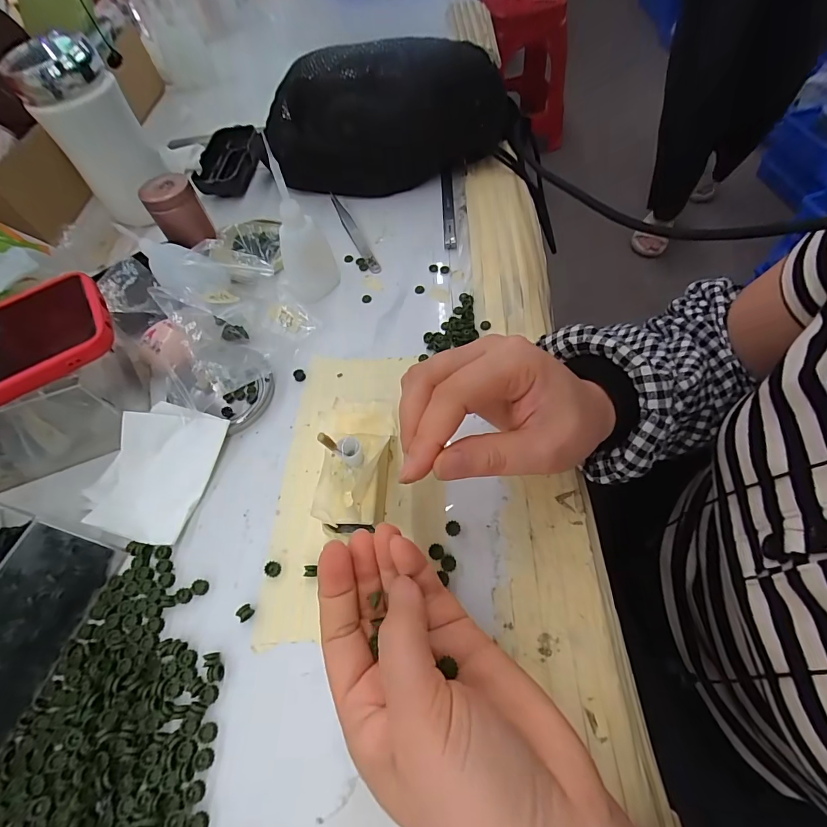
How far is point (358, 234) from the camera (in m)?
0.40
